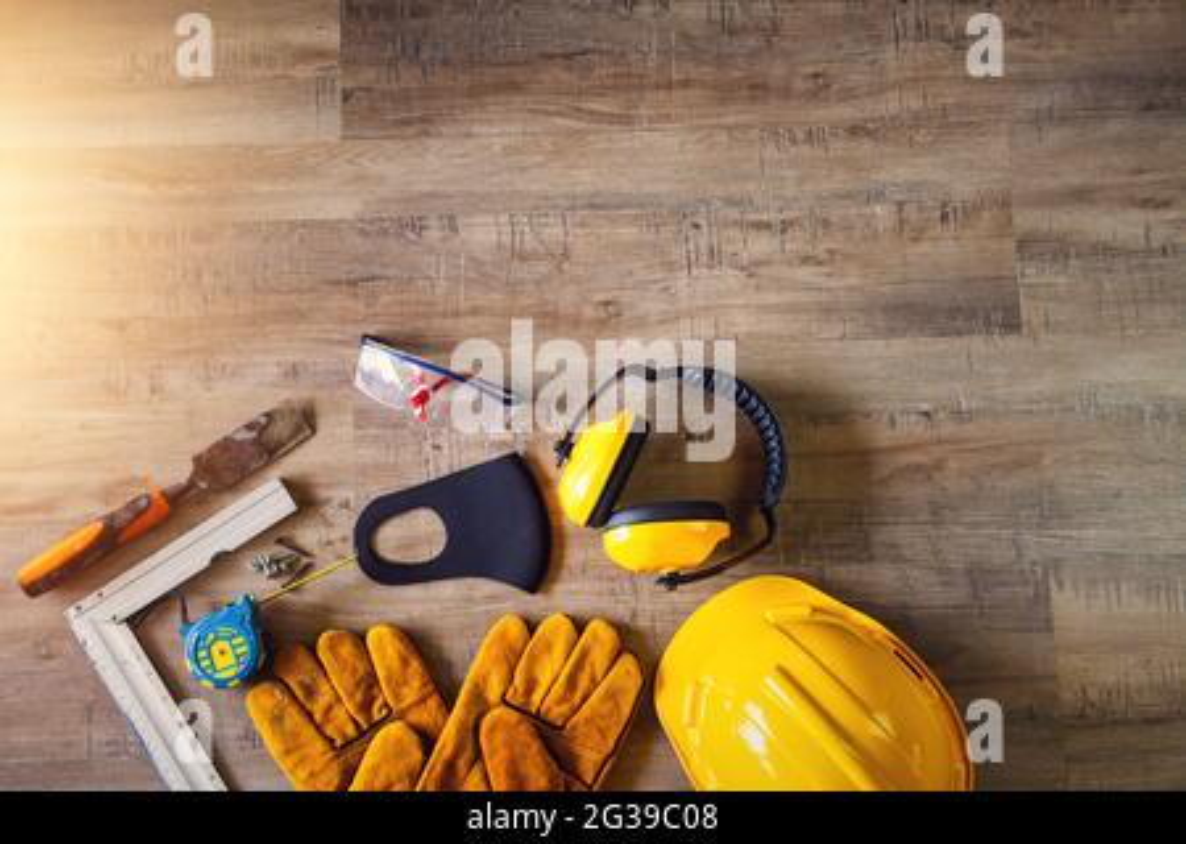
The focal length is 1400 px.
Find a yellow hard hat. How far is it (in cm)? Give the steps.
Pixel: (805, 697)
Edge pixels: (662, 658), (965, 745)
Span in pixels = sqrt((965 - 662)^2 + (745 - 658)^2) = 315 px
Physical span: about 23.5 cm
Distance from the camera = focal length * physical span / span in pixels = 1400 * 23.5 / 315 = 104.4 cm
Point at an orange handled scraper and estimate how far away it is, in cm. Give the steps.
Pixel: (164, 502)
Edge pixels: (19, 584), (309, 415)
Span in pixels = sqrt((309 - 19)^2 + (584 - 415)^2) = 336 px
Physical span: about 27.6 cm
Distance from the camera = focal length * physical span / span in pixels = 1400 * 27.6 / 336 = 115.0 cm
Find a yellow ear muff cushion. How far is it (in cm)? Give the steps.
Pixel: (662, 544)
Edge pixels: (604, 547), (728, 536)
Span in pixels = sqrt((728 - 604)^2 + (547 - 536)^2) = 124 px
Physical span: about 9.5 cm
Distance from the camera = focal length * physical span / span in pixels = 1400 * 9.5 / 124 = 107.3 cm
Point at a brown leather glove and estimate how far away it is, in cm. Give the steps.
Pixel: (538, 710)
Edge pixels: (417, 787), (628, 652)
Span in pixels = sqrt((628 - 417)^2 + (787 - 652)^2) = 250 px
Physical span: about 20.1 cm
Distance from the camera = focal length * physical span / span in pixels = 1400 * 20.1 / 250 = 112.6 cm
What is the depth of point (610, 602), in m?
1.148
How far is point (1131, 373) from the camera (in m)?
1.173
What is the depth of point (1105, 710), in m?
1.144
